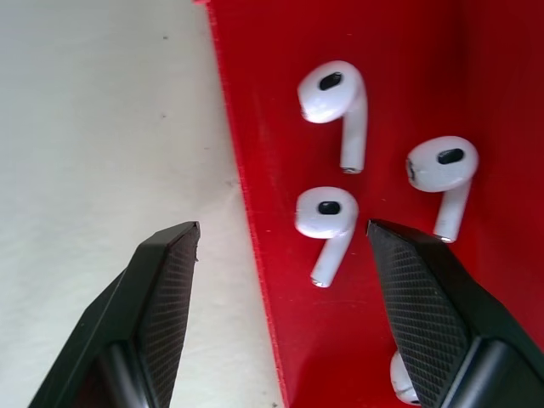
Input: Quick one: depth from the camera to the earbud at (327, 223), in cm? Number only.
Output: 9.5
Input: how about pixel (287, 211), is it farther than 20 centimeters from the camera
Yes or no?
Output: no
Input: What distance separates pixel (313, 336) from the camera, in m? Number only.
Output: 0.113
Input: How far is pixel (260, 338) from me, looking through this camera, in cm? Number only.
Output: 12.0
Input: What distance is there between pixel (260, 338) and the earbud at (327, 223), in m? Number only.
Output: 0.053
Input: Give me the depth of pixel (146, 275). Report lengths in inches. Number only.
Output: 2.6
